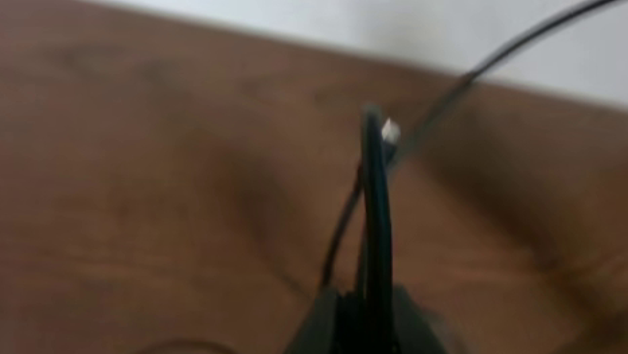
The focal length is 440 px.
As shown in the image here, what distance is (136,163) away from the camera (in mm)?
456

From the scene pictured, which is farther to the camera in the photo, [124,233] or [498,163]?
[498,163]

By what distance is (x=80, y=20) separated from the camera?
0.526 meters

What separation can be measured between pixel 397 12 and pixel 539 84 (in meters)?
0.331

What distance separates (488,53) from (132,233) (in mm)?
564

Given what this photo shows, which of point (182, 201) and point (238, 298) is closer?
point (238, 298)

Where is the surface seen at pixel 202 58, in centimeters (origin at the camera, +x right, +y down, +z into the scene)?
(-13.6, -14.7, 54.9)

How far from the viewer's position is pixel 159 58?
0.530m

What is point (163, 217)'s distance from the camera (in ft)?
1.430

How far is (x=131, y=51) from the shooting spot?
1.715 feet

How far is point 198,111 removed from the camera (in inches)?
20.00

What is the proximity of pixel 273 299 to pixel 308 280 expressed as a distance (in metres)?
0.039

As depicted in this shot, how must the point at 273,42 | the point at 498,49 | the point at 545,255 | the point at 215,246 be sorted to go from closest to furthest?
the point at 215,246 → the point at 545,255 → the point at 273,42 → the point at 498,49

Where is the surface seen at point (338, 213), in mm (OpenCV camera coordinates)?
(28, 40, 491)

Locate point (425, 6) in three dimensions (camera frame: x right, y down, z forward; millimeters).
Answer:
(155, -237, 580)

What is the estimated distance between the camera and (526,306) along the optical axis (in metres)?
0.493

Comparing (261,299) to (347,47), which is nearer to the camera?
(261,299)

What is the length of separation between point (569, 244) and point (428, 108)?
0.883 feet

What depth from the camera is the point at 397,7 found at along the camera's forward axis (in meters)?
0.579

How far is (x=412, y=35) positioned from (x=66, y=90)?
1.455 feet

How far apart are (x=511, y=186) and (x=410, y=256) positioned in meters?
0.210

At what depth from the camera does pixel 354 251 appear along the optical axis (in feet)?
1.547

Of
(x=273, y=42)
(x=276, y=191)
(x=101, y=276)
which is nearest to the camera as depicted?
(x=101, y=276)
